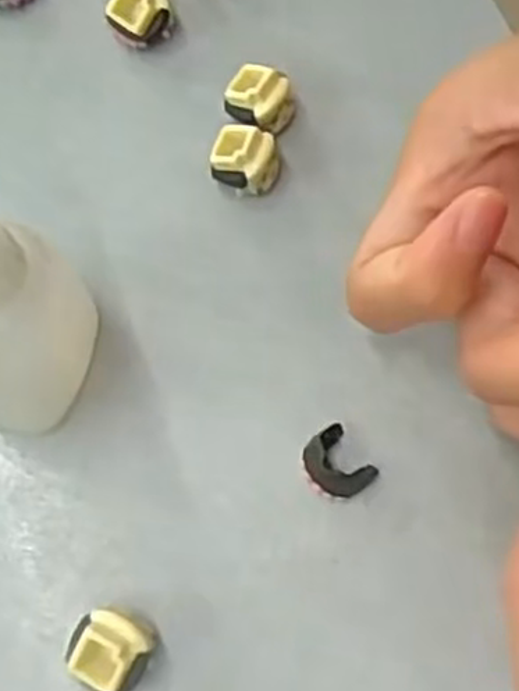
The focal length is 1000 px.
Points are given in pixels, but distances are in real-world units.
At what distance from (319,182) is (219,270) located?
0.034m

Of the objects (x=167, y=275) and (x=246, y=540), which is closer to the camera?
(x=246, y=540)

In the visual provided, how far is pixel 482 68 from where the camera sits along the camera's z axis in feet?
0.681

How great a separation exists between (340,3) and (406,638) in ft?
0.542

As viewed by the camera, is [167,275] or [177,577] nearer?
[177,577]

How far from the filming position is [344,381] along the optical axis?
0.233 meters

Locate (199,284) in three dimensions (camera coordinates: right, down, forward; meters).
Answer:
(-0.014, -0.015, 0.244)

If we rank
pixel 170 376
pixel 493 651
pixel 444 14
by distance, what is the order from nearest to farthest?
pixel 493 651 → pixel 170 376 → pixel 444 14

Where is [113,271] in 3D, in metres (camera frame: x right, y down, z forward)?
(-0.035, -0.018, 0.244)

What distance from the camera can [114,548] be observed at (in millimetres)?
222

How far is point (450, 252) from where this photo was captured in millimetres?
193

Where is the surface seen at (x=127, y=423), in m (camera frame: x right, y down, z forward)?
(-0.030, 0.017, 0.230)

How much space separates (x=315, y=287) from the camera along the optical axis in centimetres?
24.2

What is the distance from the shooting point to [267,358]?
0.236 m

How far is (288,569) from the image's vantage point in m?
0.220

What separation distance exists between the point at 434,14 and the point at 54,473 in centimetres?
15.6

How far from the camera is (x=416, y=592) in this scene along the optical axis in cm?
21.8

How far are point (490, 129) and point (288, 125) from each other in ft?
0.224

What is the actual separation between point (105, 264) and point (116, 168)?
0.027m

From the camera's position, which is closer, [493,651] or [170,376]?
[493,651]

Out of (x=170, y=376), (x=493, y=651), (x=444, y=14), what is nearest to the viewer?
(x=493, y=651)

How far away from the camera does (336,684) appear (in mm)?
212

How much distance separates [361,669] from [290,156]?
123 millimetres
